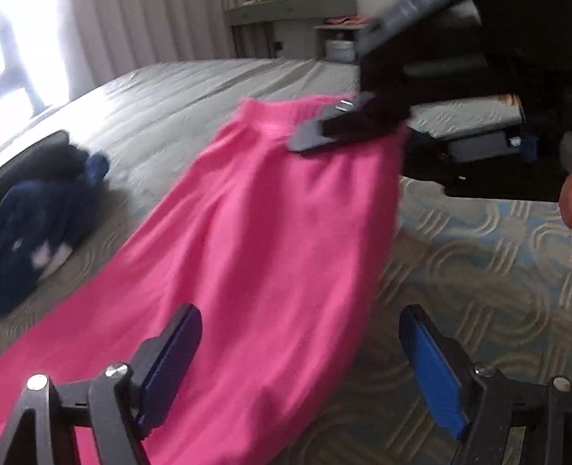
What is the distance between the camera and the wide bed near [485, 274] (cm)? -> Estimated at 15.7 centimetres.
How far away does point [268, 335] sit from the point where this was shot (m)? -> It's roughly 0.134 metres from the lens.
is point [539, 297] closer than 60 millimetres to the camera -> No
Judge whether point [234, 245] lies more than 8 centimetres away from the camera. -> Yes
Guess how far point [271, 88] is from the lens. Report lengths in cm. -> I'd estimate 45.1 centimetres.
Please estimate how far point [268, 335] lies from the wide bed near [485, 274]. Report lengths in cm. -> I get 13.5 centimetres.
